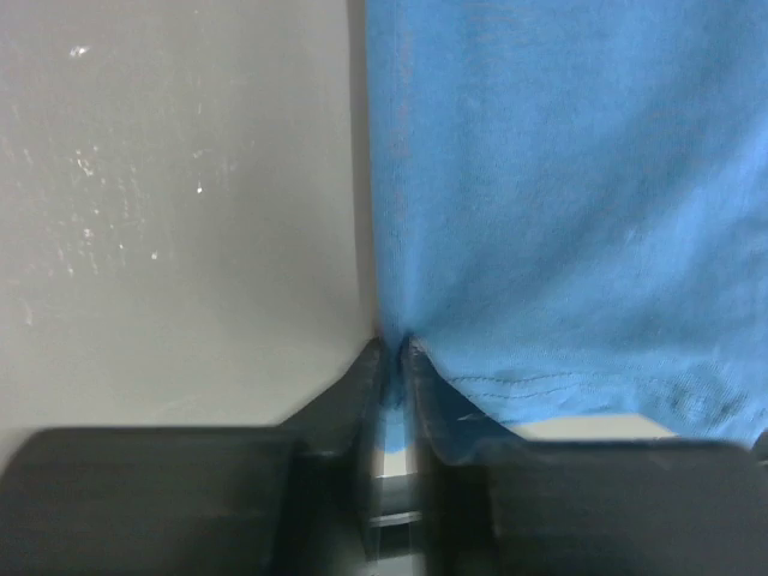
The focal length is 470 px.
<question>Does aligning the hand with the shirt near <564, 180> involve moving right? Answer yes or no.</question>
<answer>Yes.</answer>
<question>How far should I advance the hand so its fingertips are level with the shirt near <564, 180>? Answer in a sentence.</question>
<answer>Ignoring sideways offset, the shirt near <564, 180> is ahead of the fingertips along the gripper's pointing direction by 3.0 cm.</answer>
